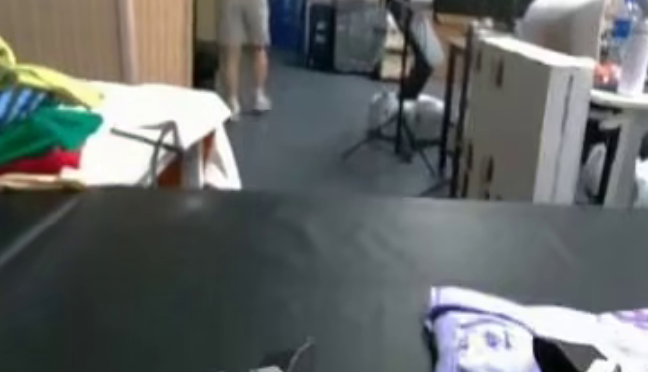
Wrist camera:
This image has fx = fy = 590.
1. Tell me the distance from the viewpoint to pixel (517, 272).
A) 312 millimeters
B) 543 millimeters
B
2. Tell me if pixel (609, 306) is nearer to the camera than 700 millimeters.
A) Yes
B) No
A
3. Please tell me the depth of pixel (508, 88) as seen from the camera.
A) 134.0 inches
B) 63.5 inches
B
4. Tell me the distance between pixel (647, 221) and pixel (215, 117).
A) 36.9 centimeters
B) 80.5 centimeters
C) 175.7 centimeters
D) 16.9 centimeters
B
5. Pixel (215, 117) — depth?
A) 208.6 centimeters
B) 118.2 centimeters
B
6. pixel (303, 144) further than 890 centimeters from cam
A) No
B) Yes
A
